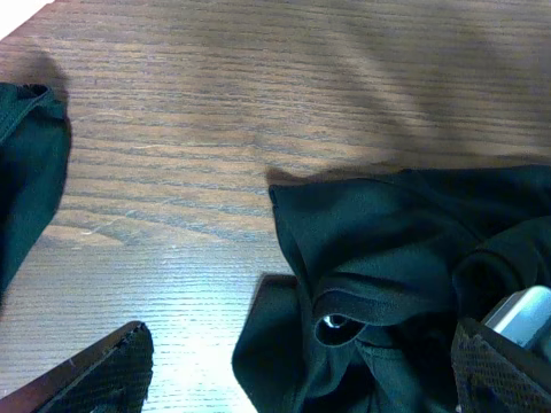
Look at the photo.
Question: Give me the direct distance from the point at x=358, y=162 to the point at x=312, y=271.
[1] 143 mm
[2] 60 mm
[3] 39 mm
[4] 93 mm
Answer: 4

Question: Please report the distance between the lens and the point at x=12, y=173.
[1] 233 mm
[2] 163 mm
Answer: 1

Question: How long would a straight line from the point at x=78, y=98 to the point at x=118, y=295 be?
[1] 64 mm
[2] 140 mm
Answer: 2

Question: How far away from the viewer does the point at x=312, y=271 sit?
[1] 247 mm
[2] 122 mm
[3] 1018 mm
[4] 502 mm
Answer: 1

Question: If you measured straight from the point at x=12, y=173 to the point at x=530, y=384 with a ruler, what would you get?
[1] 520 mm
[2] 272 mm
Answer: 2

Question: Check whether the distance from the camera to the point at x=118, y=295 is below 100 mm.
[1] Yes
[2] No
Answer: 2

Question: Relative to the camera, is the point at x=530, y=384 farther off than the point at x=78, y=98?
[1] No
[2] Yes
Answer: 1

